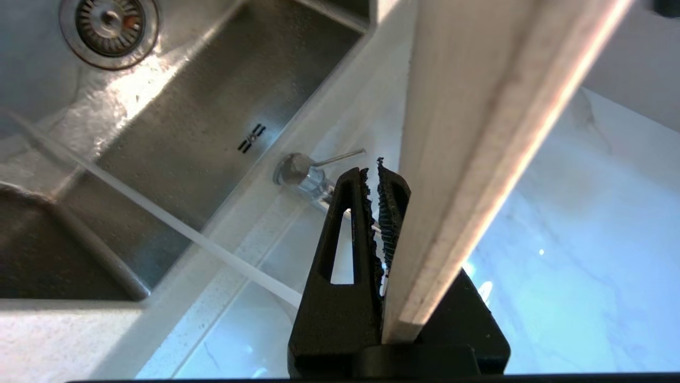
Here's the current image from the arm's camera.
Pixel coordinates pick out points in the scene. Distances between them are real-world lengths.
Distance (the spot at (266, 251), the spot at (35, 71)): 361 mm
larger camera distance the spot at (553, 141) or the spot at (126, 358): the spot at (553, 141)
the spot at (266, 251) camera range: 543 mm
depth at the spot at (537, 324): 486 mm
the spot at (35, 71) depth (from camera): 380 mm
